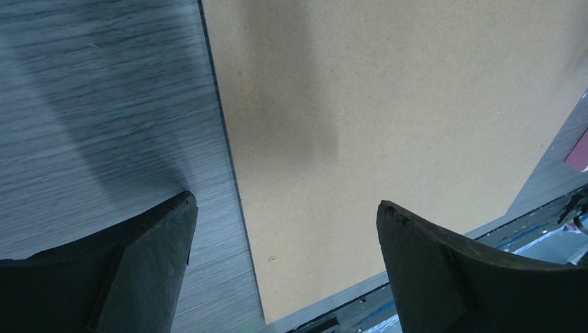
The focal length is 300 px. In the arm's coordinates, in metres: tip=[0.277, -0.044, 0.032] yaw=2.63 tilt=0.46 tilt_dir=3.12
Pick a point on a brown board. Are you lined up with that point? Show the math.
Brown board: pixel (399, 100)
Where the gripper would land: (270, 175)
Gap right in the picture ≈ 0.080 m
Gap up in the picture ≈ 0.030 m
Picture right, in the arm's axes = (cos(yaw), sin(yaw)) = (cos(2.63), sin(2.63)) = (-0.872, 0.490)
Picture up, in the arm's axes = (-sin(yaw), cos(yaw)) = (-0.490, -0.872)
Move = gap right × picture right + gap up × picture up = 0.080 × (-0.872, 0.490) + 0.030 × (-0.490, -0.872) = (-0.084, 0.013) m
New position = tip + move = (0.277, -0.044) + (-0.084, 0.013) = (0.193, -0.031) m
Distance to move = √((-0.084)² + 0.013²) = 0.085 m
Lined up (within 0.02 m)? 0.085 ≥ 0.02, so no
